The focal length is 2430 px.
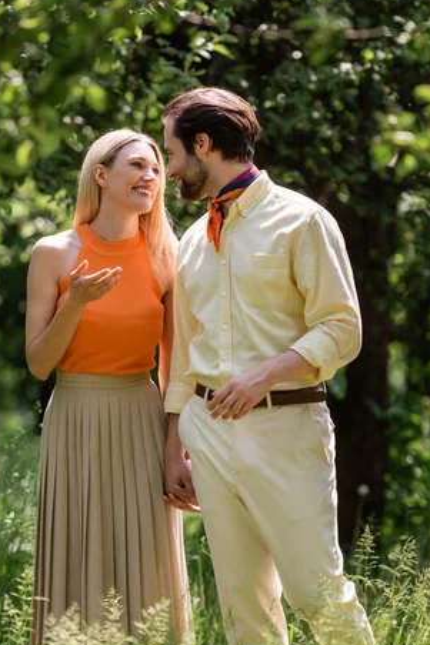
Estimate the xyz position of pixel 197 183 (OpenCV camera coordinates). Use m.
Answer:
(-0.04, -0.36, 6.37)

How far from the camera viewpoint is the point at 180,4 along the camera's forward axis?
31.5ft

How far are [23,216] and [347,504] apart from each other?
295 centimetres

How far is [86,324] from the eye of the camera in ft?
22.0

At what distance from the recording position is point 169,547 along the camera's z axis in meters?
6.90

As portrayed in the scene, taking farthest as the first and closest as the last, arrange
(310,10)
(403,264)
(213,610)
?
(403,264), (310,10), (213,610)

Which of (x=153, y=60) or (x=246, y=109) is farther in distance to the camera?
(x=153, y=60)

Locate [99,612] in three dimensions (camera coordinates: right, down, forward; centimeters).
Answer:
(-32, 80, 667)

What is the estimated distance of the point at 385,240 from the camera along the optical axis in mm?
12561

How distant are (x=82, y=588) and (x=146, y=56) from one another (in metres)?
4.55

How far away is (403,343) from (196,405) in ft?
30.0

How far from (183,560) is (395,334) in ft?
25.5

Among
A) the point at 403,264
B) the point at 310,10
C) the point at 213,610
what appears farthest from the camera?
the point at 403,264

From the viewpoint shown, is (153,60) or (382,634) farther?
(153,60)

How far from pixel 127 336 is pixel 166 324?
0.26 m

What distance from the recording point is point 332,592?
5944mm

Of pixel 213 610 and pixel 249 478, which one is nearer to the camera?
pixel 249 478

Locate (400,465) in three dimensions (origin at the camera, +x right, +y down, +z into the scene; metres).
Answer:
(1.13, 0.88, 14.85)

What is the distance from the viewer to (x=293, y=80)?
426 inches

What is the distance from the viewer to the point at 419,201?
1239 centimetres

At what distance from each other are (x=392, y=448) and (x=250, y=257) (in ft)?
28.6

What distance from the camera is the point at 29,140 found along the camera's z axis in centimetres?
383

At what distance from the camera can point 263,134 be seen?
430 inches
